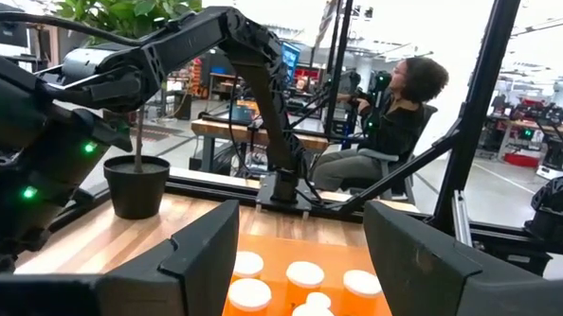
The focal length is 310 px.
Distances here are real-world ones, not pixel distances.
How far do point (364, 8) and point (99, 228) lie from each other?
470.8 centimetres

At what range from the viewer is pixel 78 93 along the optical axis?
0.24m

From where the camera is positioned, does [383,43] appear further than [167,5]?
Yes

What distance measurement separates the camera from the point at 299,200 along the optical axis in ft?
2.38

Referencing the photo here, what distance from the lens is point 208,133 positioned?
1767 millimetres

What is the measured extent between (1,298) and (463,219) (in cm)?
75.8

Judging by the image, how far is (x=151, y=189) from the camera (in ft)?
1.91

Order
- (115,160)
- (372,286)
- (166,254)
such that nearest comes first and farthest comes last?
(166,254)
(372,286)
(115,160)

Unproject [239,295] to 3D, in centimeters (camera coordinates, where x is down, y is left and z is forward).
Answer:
(14.6, 4.5, 32.2)

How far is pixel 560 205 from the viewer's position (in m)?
0.65

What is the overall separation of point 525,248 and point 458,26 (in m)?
4.43

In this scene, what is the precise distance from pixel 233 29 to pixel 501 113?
570.9 cm

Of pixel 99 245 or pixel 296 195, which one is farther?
pixel 296 195

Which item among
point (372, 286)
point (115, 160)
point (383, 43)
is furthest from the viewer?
point (383, 43)

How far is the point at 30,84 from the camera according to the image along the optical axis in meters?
0.22

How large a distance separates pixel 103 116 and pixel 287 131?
1.303 ft

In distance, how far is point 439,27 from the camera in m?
4.27

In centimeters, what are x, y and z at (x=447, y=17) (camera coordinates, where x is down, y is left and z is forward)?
(-193.1, -228.3, 421.2)

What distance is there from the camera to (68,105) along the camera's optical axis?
23.9cm

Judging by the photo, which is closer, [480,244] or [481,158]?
[480,244]

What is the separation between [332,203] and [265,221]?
0.17m

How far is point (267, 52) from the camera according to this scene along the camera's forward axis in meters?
0.51

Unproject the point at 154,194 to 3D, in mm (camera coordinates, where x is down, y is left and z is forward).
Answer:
(71, 246, 593)
